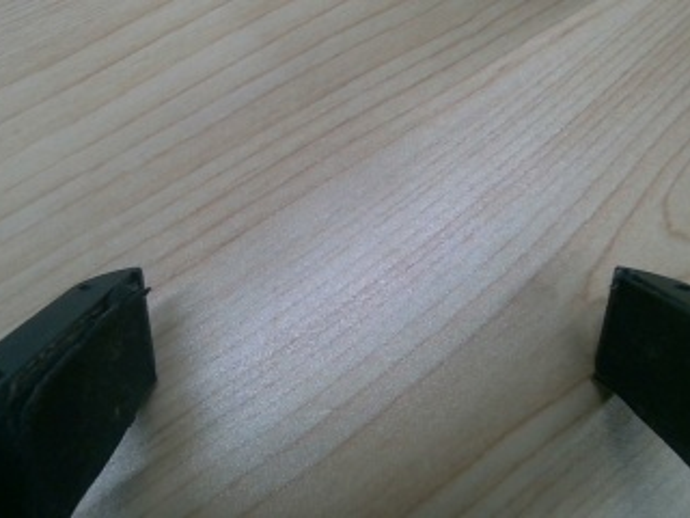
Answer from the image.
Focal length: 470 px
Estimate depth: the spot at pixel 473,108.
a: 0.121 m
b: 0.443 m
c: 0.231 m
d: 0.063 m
a
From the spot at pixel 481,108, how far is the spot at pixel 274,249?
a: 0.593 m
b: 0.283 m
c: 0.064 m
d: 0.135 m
c
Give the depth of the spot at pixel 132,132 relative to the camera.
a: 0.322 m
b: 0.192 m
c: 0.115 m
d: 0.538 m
c
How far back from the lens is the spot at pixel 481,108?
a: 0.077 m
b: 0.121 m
b
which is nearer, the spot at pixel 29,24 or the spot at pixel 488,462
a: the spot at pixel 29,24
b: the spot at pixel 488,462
b
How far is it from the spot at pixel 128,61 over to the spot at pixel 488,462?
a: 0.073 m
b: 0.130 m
b
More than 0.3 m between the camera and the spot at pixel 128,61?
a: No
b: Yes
a
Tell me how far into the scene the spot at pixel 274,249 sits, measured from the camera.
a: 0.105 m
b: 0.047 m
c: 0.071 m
a
